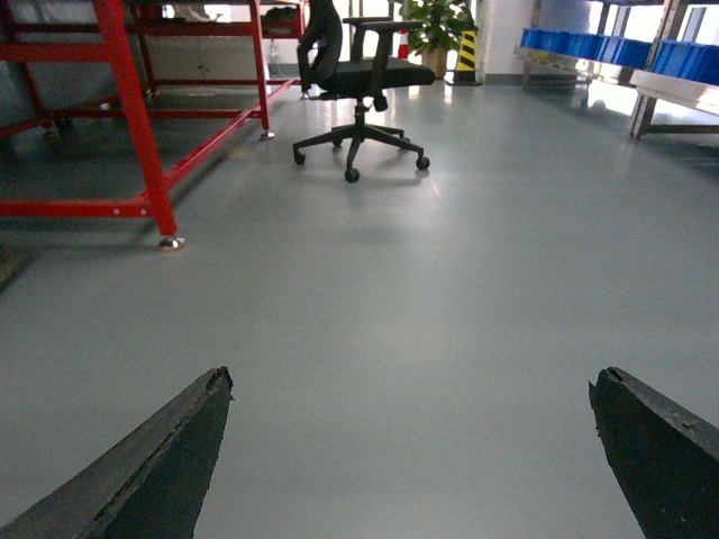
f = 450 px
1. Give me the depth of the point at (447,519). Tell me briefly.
The camera is separated from the point at (447,519) by 26in.
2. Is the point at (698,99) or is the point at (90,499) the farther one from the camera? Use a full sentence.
Between the point at (90,499) and the point at (698,99), the one that lies farther from the camera is the point at (698,99).
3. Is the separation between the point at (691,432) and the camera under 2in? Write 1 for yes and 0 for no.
0
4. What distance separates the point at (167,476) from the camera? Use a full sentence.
The estimated depth of the point at (167,476) from the camera is 3in.
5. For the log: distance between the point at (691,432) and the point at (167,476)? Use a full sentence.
The distance of the point at (691,432) from the point at (167,476) is about 4in.
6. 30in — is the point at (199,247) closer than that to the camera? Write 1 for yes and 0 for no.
0
